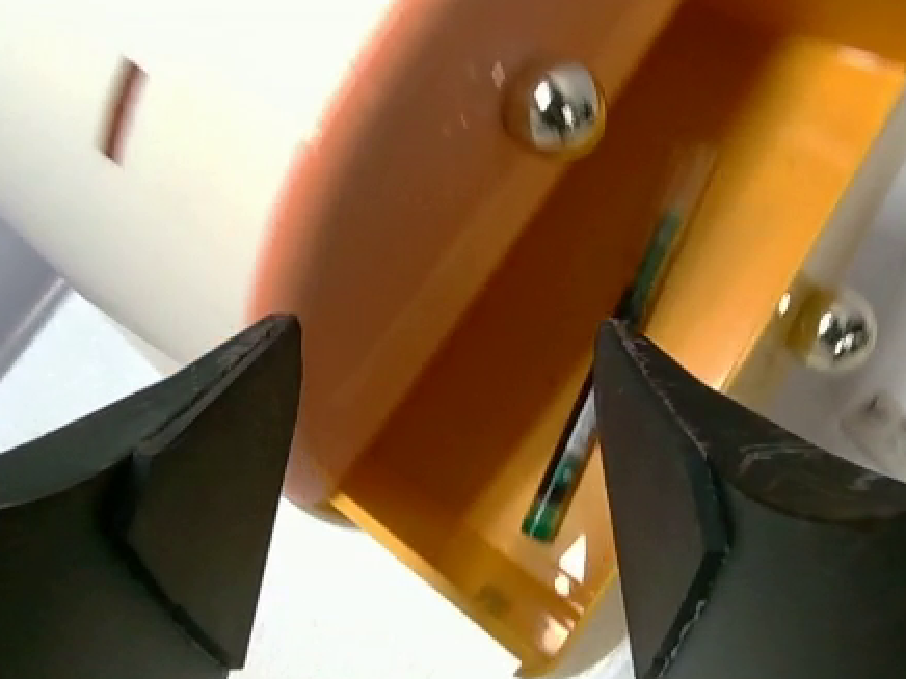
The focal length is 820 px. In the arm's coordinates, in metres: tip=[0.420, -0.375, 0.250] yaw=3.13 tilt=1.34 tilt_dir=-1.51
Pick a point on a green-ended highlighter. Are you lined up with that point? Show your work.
Green-ended highlighter: at (549, 497)
Spot straight below the gripper: (572, 459)
Error right in the picture ≈ -0.008 m
Error up in the picture ≈ -0.011 m
Picture right, in the arm's axes = (cos(yaw), sin(yaw)) = (cos(3.13), sin(3.13)) = (-1.000, 0.012)
Picture up, in the arm's axes = (-sin(yaw), cos(yaw)) = (-0.012, -1.000)
Move = error right × picture right + error up × picture up = -0.008 × (-1.000, 0.012) + (-0.011) × (-0.012, -1.000) = (0.008, 0.011) m
Goal = tip + move = (0.420, -0.375) + (0.008, 0.011) = (0.428, -0.364) m
Length of the move = √(0.008² + 0.011²) = 0.014 m
Lined up (within 0.02 m)? 0.014 < 0.02, so yes
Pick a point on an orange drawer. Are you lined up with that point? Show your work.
Orange drawer: at (449, 131)
Spot straight below the gripper: (572, 459)
Error right in the picture ≈ -0.002 m
Error up in the picture ≈ 0.049 m
Picture right, in the arm's axes = (cos(yaw), sin(yaw)) = (cos(3.13), sin(3.13)) = (-1.000, 0.012)
Picture up, in the arm's axes = (-sin(yaw), cos(yaw)) = (-0.012, -1.000)
Move = error right × picture right + error up × picture up = -0.002 × (-1.000, 0.012) + 0.049 × (-0.012, -1.000) = (0.001, -0.049) m
Goal = tip + move = (0.420, -0.375) + (0.001, -0.049) = (0.421, -0.424) m
Length of the move = √(0.001² + (-0.049)²) = 0.049 m
Lined up (within 0.02 m)? 0.049 ≥ 0.02, so no
